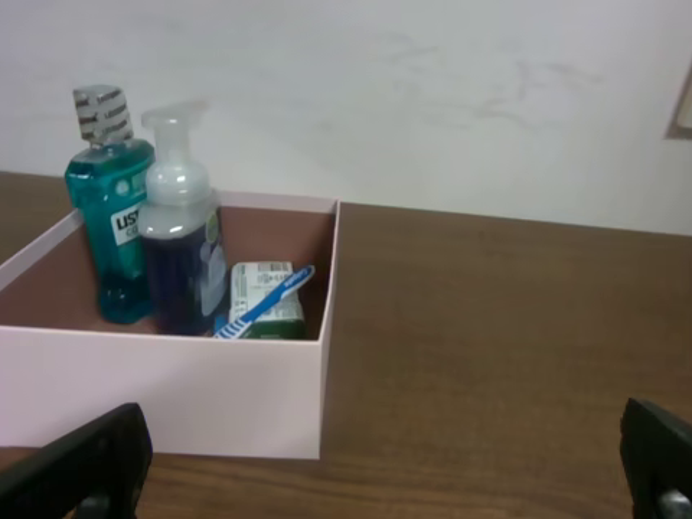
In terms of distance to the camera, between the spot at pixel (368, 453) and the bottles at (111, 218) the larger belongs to the bottles at (111, 218).
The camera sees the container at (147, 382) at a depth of 252 millimeters.
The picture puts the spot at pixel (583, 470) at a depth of 282 millimeters.
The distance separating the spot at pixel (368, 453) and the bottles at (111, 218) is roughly 239 millimeters.
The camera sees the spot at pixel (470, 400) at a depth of 330 millimeters.
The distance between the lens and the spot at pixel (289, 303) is 374 millimeters.
